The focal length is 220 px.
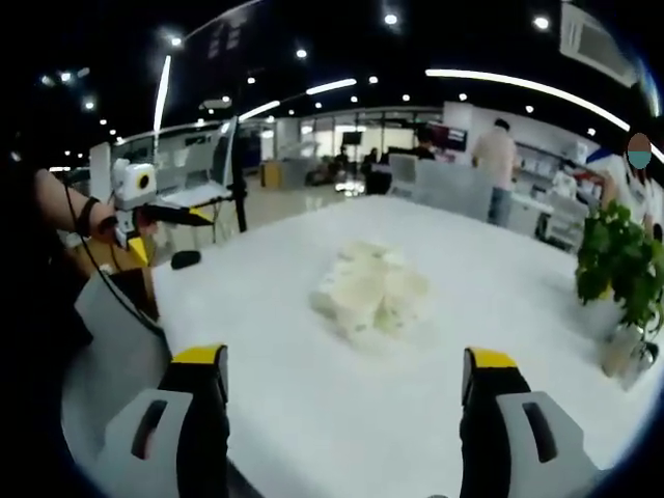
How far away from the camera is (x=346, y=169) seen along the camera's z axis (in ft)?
17.893

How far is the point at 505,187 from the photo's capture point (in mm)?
1821

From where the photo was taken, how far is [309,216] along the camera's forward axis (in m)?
0.904

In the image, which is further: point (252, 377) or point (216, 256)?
point (216, 256)

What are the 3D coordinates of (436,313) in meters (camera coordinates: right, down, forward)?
(0.177, 0.116, 0.379)

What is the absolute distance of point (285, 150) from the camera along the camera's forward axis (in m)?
5.457

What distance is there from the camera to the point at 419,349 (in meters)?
0.308

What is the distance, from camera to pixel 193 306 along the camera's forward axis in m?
0.368

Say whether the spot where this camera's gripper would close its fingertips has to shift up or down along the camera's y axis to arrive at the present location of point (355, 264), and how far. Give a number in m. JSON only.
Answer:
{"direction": "up", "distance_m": 0.035}

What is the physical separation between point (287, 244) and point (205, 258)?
0.830 ft

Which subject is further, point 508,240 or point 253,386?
point 508,240

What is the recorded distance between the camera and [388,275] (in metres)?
0.345

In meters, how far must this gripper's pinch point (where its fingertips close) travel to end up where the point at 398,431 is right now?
0.174

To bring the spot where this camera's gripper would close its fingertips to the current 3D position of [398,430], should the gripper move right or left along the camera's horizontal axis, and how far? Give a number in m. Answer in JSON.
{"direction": "right", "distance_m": 0.055}

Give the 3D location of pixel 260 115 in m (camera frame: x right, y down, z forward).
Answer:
(-2.288, -3.846, 5.035)

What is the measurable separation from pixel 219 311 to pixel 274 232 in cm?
40.5

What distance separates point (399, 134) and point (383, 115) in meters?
0.727

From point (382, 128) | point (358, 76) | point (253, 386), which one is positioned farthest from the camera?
point (382, 128)

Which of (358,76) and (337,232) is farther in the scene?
(358,76)

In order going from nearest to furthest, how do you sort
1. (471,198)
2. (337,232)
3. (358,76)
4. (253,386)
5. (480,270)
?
(253,386) < (480,270) < (337,232) < (471,198) < (358,76)

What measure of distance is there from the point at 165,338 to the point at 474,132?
5.543 metres

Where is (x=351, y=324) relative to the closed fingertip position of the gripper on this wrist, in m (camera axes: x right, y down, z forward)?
(0.002, 0.050, 0.183)

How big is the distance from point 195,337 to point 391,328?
13.19 inches

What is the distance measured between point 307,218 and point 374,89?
518.1 cm

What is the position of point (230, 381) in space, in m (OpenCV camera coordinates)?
(-0.155, 0.180, 0.240)

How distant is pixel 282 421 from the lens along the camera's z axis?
199 mm

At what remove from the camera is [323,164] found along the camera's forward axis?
18.004ft
